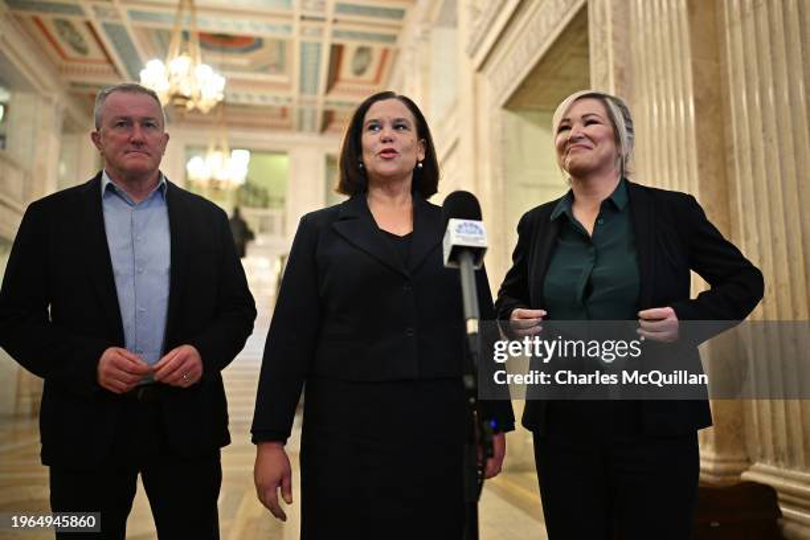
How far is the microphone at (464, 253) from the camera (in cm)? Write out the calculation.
Opposite edges: (465, 190), (468, 334)
True size parallel to the image plane: about 22.3 cm
Size in pixels = sqrt((468 - 465)^2 + (334 - 190)^2) = 144 px
Focal length: about 640 px
Depth = focal length * true size / size in pixels = 640 * 22.3 / 144 = 99.1 cm
